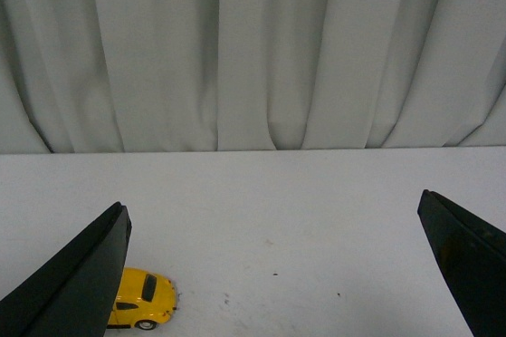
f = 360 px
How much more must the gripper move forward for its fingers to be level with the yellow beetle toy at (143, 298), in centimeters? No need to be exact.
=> about 13 centimeters
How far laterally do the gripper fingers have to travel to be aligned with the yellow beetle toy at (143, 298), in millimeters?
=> 86 millimeters left
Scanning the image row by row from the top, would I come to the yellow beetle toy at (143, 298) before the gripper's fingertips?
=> no
